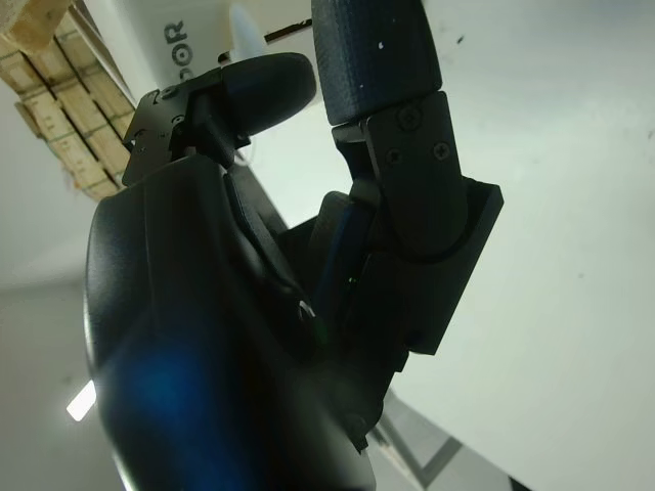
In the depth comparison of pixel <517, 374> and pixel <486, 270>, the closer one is pixel <486, 270>.
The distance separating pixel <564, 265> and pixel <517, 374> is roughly 17.8 cm.
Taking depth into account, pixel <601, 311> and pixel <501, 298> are 7.7 cm apart.
